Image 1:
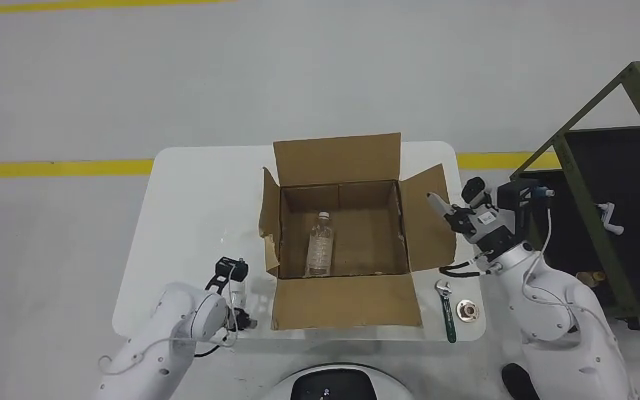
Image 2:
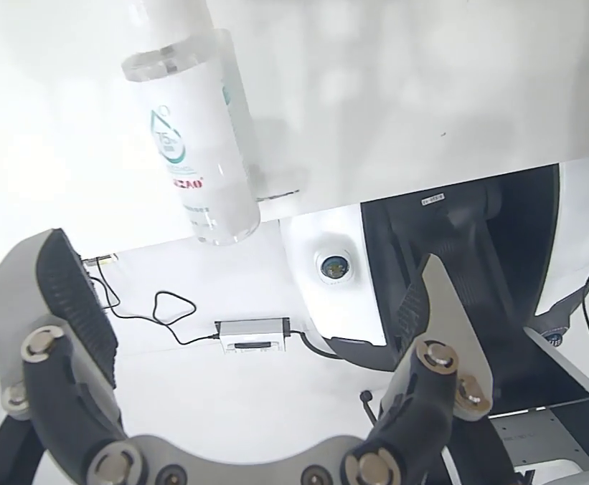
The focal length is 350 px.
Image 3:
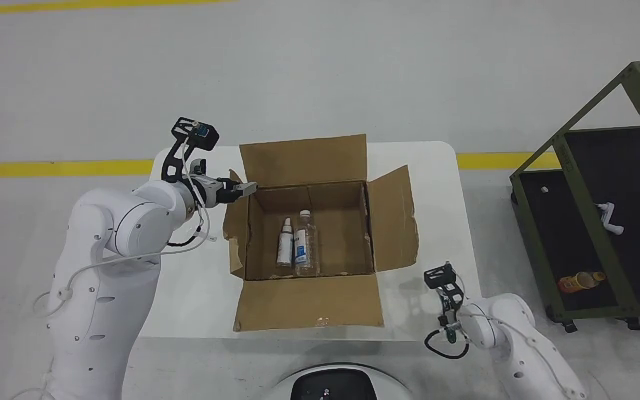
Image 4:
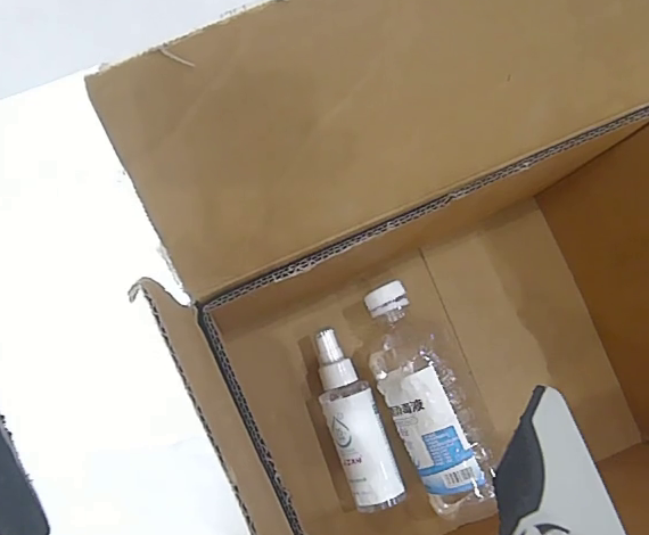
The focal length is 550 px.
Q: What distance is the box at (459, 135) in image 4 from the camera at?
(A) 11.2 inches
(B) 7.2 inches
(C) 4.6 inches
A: (A)
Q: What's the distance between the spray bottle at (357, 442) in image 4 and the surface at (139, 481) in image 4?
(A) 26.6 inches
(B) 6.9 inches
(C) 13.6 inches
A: (B)
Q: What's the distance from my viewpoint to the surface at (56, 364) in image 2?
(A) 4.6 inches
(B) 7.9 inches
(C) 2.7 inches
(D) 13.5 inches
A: (C)
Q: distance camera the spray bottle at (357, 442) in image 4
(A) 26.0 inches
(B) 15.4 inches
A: (B)
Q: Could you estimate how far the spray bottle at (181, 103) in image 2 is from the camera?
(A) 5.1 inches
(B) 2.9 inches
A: (A)
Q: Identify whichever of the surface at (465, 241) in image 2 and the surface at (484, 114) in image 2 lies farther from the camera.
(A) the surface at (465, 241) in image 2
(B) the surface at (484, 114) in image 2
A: (A)
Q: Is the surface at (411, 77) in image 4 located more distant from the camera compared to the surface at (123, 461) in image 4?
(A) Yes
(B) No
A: (B)
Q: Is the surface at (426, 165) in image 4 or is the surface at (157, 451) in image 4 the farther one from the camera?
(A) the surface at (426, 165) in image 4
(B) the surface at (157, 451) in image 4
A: (B)
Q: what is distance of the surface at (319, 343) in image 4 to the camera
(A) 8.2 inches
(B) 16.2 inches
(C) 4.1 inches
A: (B)
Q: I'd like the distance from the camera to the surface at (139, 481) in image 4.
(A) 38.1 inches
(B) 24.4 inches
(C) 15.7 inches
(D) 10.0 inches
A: (C)
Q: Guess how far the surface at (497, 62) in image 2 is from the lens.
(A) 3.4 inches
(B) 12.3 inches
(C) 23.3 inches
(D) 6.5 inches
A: (D)
